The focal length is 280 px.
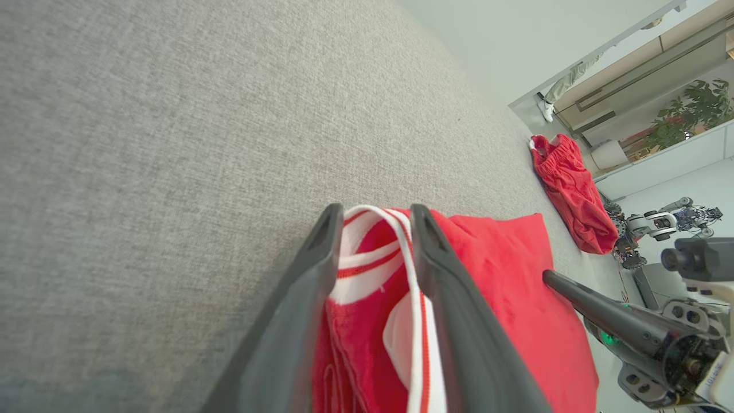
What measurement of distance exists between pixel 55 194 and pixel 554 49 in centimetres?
91.5

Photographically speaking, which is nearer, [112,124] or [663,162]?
[112,124]

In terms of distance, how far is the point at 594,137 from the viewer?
3194 mm

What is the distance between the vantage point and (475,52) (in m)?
0.702

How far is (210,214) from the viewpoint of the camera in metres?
0.099

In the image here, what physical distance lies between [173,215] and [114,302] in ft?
0.097

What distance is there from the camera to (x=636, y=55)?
7.596 feet

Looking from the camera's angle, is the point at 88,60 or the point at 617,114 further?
the point at 617,114

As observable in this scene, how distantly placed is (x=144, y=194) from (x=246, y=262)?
4.0cm

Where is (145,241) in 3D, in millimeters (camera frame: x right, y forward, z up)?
(-69, 86, -14)

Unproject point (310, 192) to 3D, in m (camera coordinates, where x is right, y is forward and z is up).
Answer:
(-0.025, 0.127, 0.003)

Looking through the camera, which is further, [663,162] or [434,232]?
[663,162]

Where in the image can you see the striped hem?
(373, 269)

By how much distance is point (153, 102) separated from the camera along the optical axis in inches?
3.82

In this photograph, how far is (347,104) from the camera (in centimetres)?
16.1

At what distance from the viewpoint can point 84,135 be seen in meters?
0.082

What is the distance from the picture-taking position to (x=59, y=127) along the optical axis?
0.258 feet

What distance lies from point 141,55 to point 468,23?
28.55 inches
